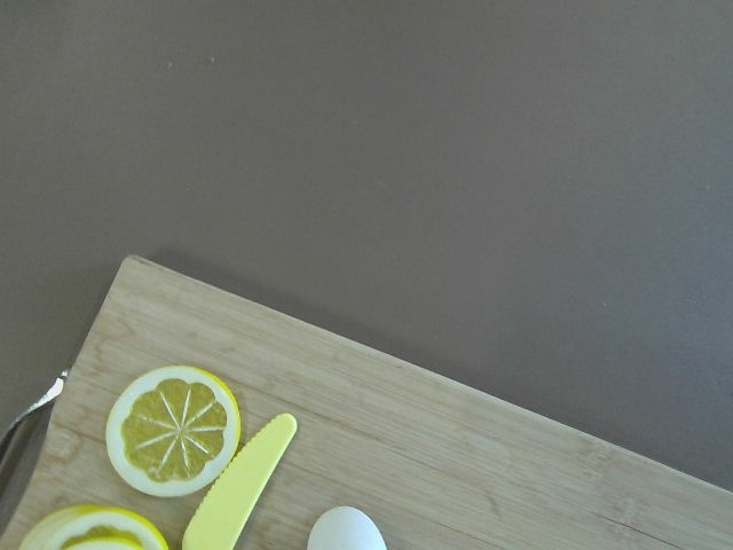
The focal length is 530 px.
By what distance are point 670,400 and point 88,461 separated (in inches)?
11.53

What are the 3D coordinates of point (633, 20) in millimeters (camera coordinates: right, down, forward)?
(154, -149, 307)

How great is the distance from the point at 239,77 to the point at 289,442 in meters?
0.192

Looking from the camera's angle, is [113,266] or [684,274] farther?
[684,274]

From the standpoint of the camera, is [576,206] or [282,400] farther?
[576,206]

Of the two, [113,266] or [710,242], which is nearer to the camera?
[113,266]

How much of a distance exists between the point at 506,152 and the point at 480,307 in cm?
8.6

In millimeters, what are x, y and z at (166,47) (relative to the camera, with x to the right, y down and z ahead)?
(-107, -123, 284)

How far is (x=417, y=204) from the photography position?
282mm

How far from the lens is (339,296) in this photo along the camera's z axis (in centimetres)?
27.3

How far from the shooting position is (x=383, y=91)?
29.0cm

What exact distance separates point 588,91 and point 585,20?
0.143 feet

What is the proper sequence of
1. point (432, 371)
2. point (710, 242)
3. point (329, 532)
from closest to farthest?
1. point (329, 532)
2. point (432, 371)
3. point (710, 242)

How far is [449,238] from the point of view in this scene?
0.922 feet

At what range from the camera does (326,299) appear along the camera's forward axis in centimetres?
27.2

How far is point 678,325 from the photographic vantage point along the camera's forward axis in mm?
284

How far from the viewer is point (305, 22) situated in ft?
0.957

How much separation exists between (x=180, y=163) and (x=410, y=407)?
17.2 centimetres

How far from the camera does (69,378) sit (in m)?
0.255

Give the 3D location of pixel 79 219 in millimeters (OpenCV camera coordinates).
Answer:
(-145, -30, 269)

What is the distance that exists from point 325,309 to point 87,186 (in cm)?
13.7

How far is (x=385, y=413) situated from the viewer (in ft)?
0.873

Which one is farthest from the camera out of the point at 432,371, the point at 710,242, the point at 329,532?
the point at 710,242
